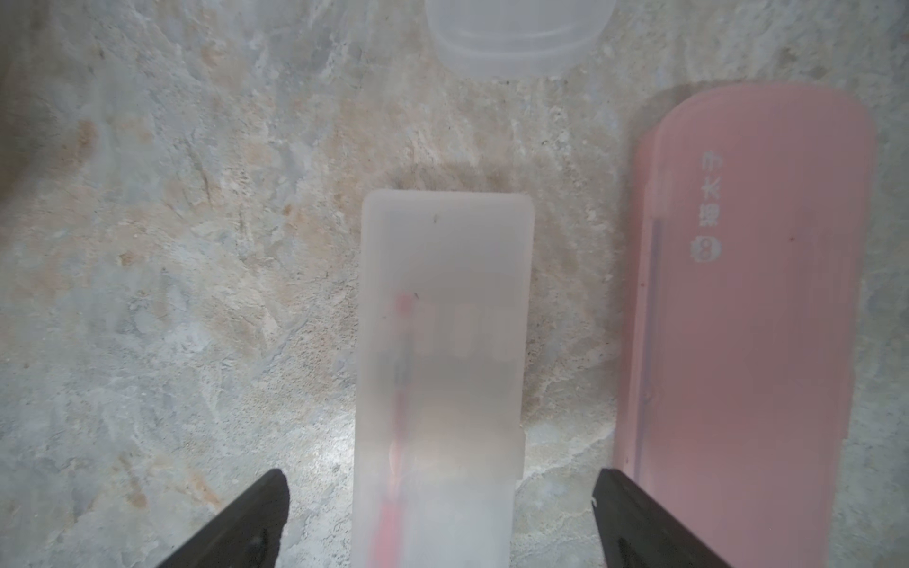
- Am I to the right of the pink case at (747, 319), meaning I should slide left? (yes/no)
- no
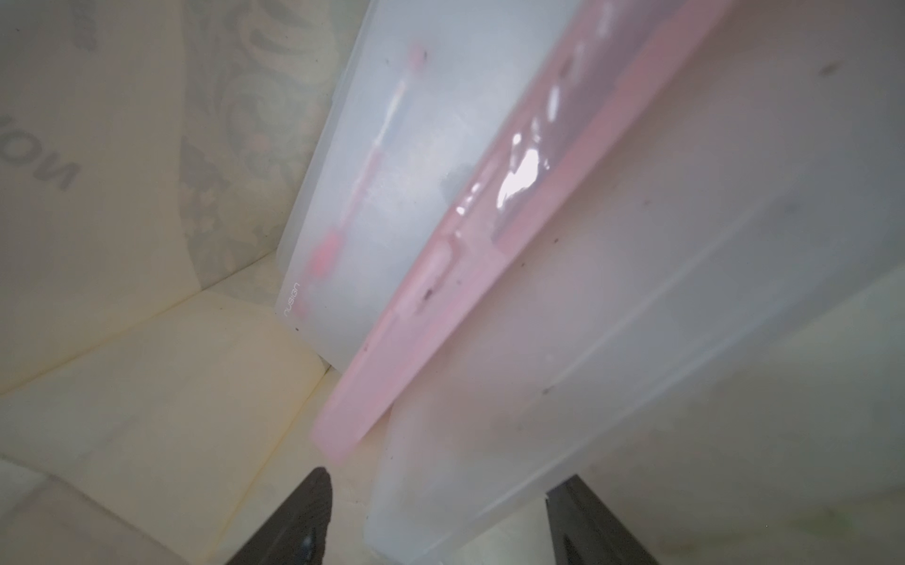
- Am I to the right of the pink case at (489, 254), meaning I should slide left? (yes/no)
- no
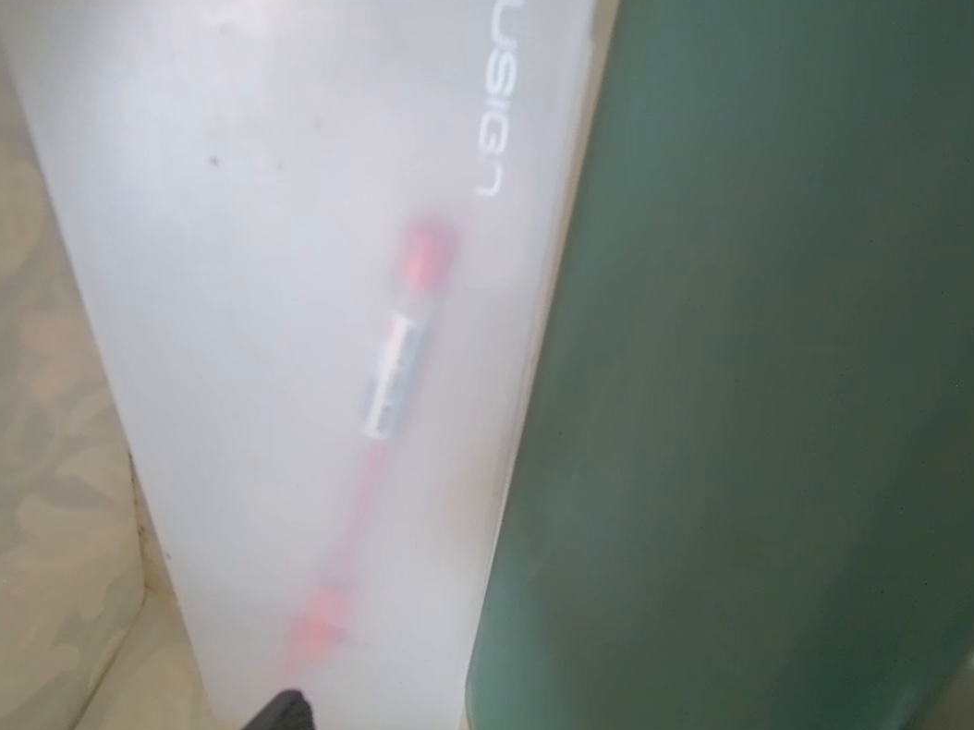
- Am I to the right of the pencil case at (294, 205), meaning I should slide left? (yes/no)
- yes
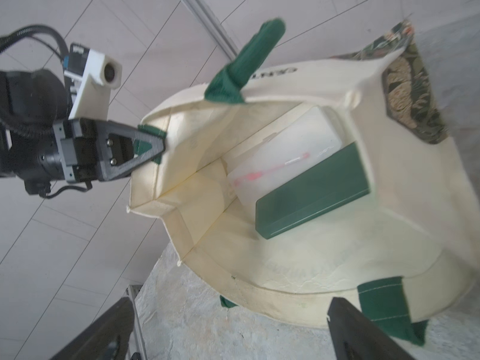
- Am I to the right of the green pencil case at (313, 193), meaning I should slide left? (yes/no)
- no
